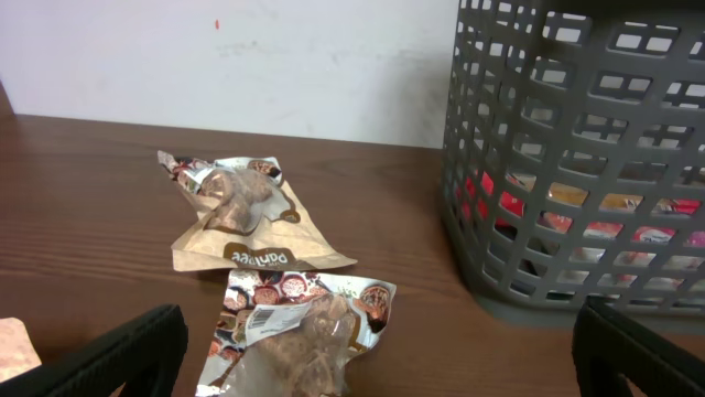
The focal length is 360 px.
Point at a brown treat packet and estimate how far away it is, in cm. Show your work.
Position in the image: (282, 351)
Edge pixels: (215, 333), (379, 337)
Apparent span = √((379 − 215)² + (337 − 333)²) = 164 px
Actual span ≈ 12.1 cm
Distance = focal length × actual span ÷ apparent span = 360 × 12.1 ÷ 164 = 26.6 cm
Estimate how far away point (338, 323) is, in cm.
23.9
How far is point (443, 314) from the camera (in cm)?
31.5
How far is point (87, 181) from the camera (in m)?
0.443
